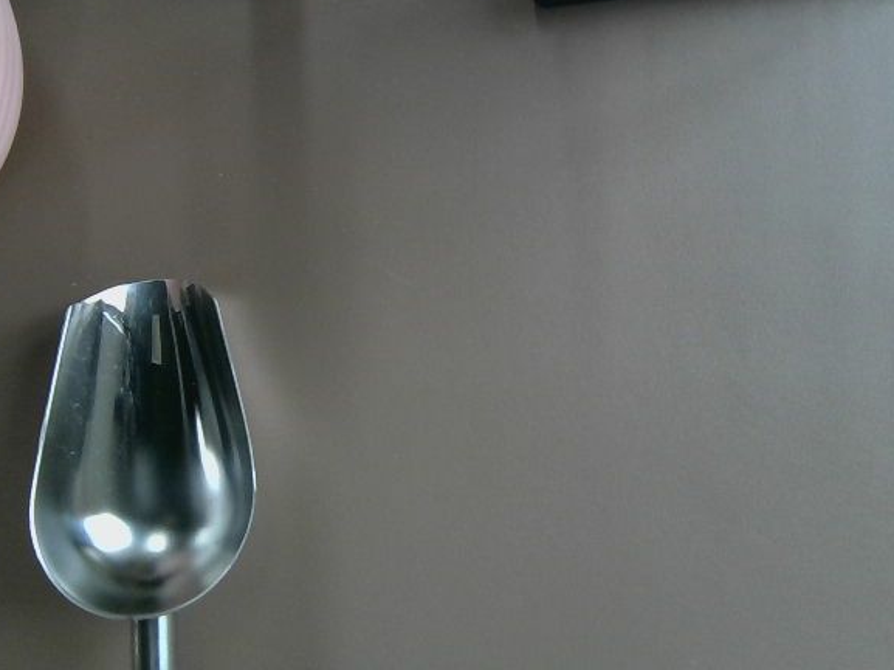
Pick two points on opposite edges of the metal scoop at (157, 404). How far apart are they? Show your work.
Actual size ≈ 14.5 cm
Endpoints: (122, 616), (178, 284)
Apparent size = √((178 − 122)² + (616 − 284)²) = 337 px
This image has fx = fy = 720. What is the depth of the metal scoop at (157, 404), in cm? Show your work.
Depth = focal length × actual size ÷ apparent size = 720 × 14.5 ÷ 337 = 31.0 cm
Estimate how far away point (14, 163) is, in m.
0.352
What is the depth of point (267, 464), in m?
0.347
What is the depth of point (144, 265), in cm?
34.9
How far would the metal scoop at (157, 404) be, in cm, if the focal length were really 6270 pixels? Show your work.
Depth = focal length × actual size ÷ apparent size = 6270 × 14.5 ÷ 337 = 269.8 cm
